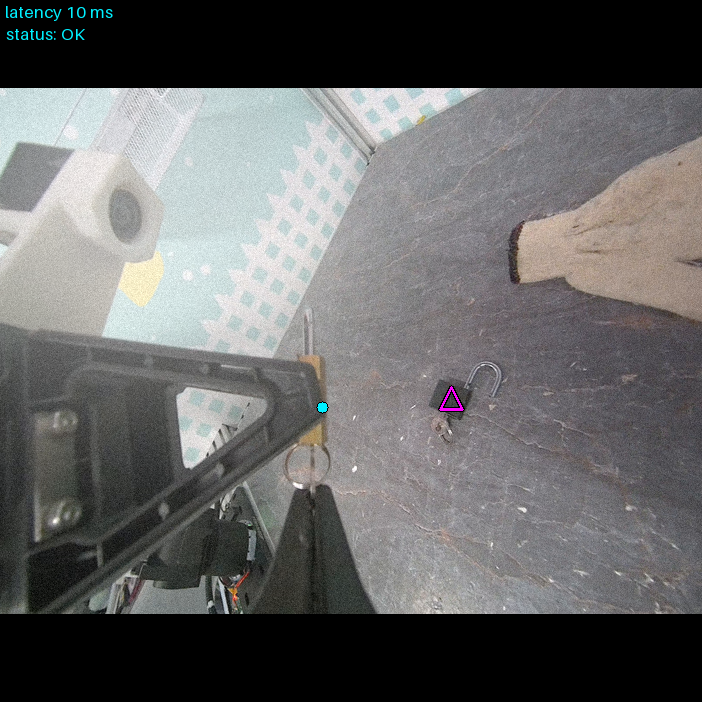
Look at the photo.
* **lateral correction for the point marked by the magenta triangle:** right
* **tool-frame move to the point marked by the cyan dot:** right by 3 mm, then up by 34 mm, then forward by 5 mm
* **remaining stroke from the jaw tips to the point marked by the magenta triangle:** 166 mm
